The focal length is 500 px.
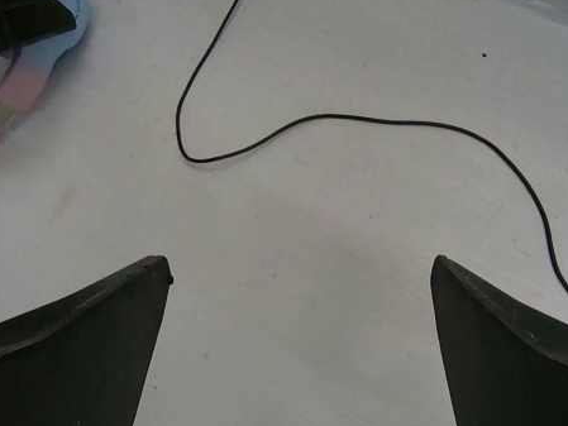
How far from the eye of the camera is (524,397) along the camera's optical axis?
8.2 cm

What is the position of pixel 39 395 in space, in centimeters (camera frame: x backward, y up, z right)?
(-8.6, -3.1, -4.1)

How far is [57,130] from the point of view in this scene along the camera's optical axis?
0.396m

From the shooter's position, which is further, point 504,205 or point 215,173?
point 215,173

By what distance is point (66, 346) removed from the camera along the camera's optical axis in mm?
94

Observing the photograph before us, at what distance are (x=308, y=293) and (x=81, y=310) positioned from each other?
216 mm

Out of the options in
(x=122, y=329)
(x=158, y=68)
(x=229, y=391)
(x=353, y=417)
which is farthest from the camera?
(x=158, y=68)

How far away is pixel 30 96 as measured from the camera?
0.393m

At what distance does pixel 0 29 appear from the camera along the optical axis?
1.009ft

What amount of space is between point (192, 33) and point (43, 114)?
13.5 cm

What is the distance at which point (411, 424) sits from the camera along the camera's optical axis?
273 mm

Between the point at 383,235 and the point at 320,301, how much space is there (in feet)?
0.186

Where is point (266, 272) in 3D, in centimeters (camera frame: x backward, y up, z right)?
(-32.1, -3.8, -1.1)

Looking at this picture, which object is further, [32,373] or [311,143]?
[311,143]

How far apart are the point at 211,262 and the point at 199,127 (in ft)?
0.331

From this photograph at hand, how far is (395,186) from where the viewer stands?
1.033 ft

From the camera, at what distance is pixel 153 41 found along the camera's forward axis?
398mm

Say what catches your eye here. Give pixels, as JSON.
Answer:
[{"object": "cable", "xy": [357, 118]}]
